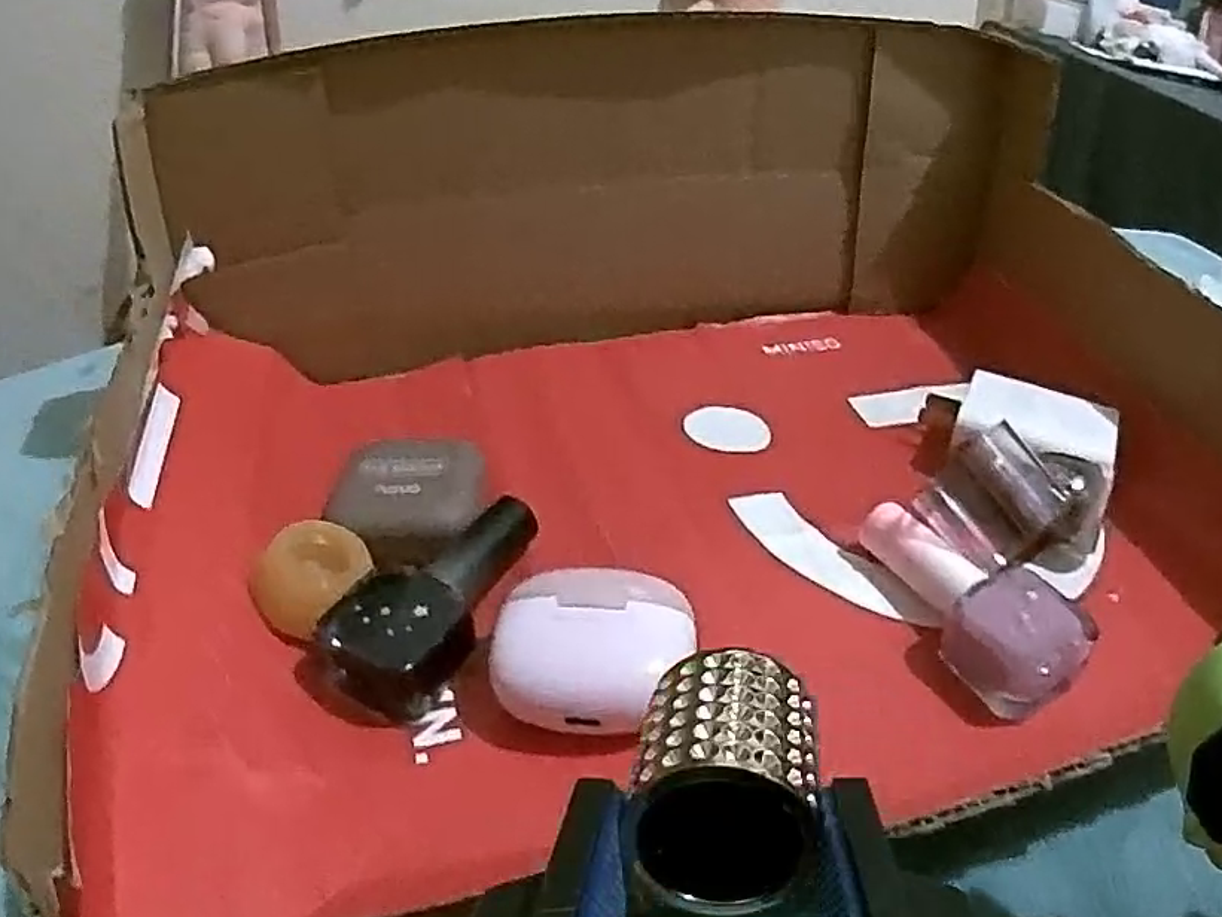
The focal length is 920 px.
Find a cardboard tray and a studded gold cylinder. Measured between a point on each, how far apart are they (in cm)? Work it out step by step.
Cardboard tray: at (421, 197), depth ~ 31.5 cm
Studded gold cylinder: at (719, 835), depth ~ 12.4 cm
Offset across the image ~ 21.1 cm
Depth offset = 31.5 - 12.4 = 19.1 cm
Straight-line distance = sqrt(offset across the image**2 + depth offset**2) = sqrt(21.1**2 + 19.1**2) = 28.5 cm
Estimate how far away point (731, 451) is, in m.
0.325
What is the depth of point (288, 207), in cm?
29.7
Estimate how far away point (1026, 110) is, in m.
0.348
